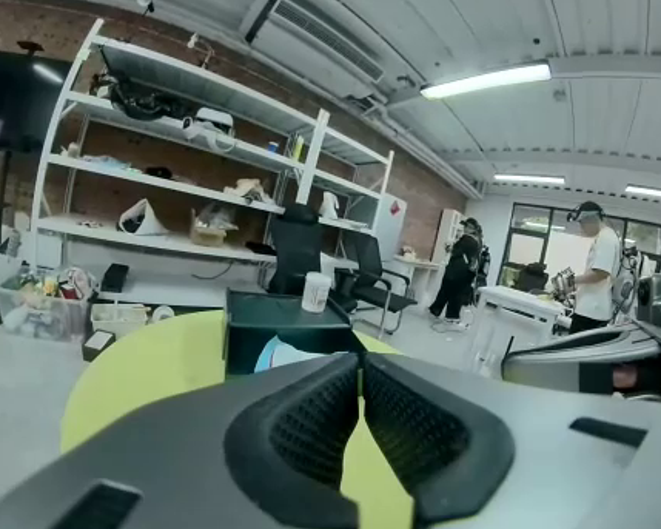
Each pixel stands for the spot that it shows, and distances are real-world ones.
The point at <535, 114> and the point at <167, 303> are 15.1 feet apart.
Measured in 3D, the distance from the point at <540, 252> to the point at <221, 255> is 22.5 feet.
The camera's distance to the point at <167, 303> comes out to 5.6 feet.
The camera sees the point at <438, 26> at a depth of 4.5 feet.
